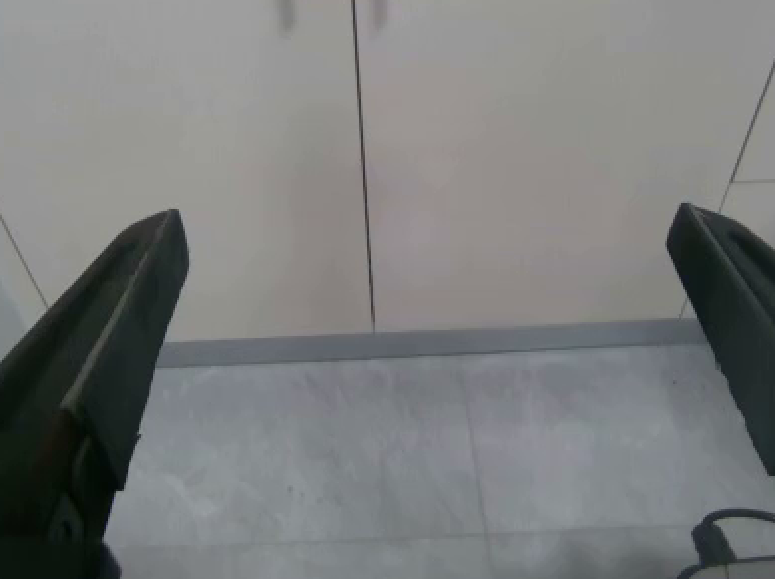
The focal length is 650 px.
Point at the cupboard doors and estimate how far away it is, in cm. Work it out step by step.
Position in the image: (548, 112)
Opposite edges: (363, 111), (752, 111)
Size in pixels = 752 − 363 = 389 px
Actual size ≈ 41.0 cm
Depth = focal length × actual size ÷ size in pixels = 650 × 41.0 ÷ 389 = 68.5 cm
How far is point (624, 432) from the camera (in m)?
0.888
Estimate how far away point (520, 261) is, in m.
0.815
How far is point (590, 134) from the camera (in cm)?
69.5
